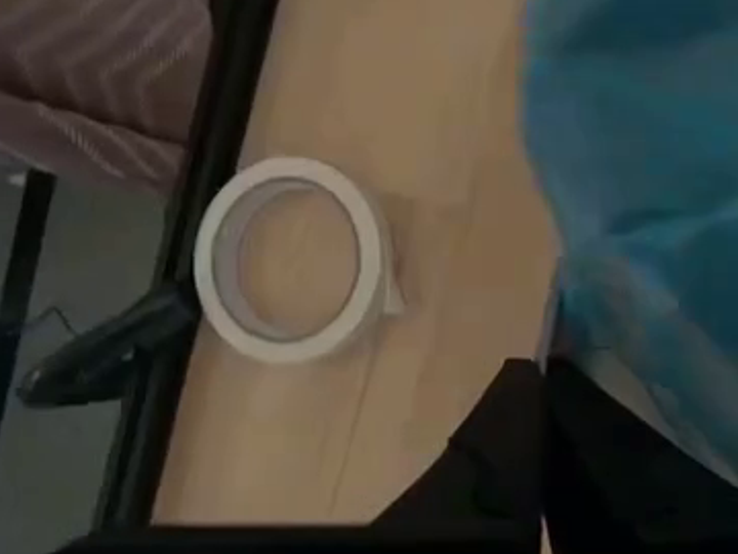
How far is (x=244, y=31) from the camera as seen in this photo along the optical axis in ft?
1.179

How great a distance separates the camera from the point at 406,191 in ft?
1.084

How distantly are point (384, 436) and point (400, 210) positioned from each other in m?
0.111

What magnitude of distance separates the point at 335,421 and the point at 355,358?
3.3 centimetres

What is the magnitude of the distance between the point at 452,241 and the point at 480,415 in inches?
9.53

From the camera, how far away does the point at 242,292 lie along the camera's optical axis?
36.1 cm

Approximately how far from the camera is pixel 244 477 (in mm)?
357

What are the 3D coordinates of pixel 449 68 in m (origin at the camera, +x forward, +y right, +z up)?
(0.325, 0.040, 0.103)

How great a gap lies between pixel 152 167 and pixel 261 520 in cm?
89.3

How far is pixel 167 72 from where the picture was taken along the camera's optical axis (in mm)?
1086

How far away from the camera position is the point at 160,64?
1.071 metres

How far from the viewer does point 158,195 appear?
1.270 m

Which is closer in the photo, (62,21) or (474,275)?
(474,275)

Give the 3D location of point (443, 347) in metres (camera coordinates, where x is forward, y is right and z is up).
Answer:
(0.318, 0.036, -0.034)

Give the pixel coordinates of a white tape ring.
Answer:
(292, 259)

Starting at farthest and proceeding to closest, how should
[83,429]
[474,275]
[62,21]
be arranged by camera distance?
1. [83,429]
2. [62,21]
3. [474,275]

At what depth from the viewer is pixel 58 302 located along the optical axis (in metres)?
1.423

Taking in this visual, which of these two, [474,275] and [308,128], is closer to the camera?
[474,275]
